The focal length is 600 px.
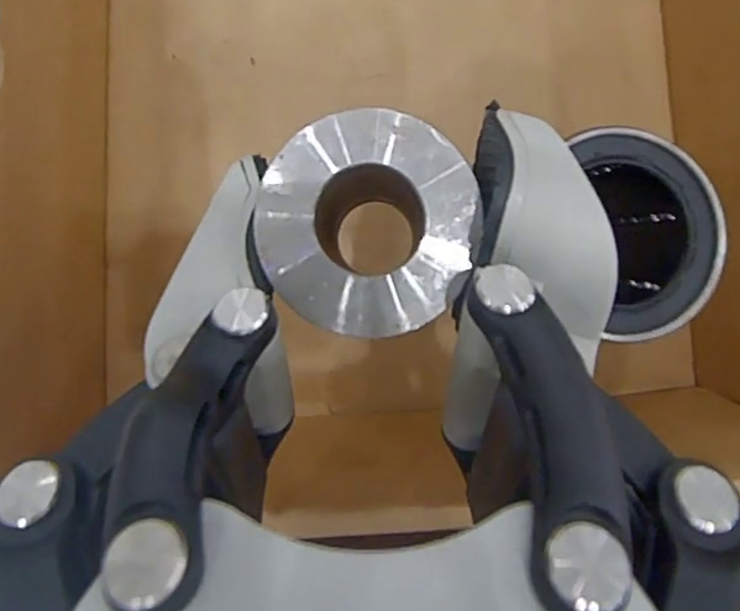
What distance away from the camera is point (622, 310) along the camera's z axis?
14.1 centimetres

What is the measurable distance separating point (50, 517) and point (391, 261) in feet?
0.465

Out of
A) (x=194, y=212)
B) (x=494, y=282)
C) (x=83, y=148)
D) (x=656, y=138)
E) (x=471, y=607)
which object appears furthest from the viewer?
(x=194, y=212)

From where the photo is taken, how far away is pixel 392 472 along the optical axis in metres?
0.169

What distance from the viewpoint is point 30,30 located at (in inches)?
5.68

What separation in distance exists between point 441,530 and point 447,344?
71 mm

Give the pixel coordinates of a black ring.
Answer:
(652, 238)

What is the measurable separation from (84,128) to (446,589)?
0.563ft

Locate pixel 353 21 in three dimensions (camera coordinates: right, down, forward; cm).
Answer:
(-0.8, -10.0, 19.5)

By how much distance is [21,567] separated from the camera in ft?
0.243

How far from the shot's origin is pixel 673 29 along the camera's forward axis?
19.2 cm

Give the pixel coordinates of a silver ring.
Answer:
[430, 266]

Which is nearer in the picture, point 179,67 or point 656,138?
point 656,138

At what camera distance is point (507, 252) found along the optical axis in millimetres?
102

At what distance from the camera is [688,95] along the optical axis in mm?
191

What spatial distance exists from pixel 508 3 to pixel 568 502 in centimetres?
18.3

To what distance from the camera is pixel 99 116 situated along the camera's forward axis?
0.621 feet

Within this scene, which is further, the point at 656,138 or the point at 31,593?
the point at 656,138

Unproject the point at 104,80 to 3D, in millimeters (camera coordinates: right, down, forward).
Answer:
(-92, -75, 191)
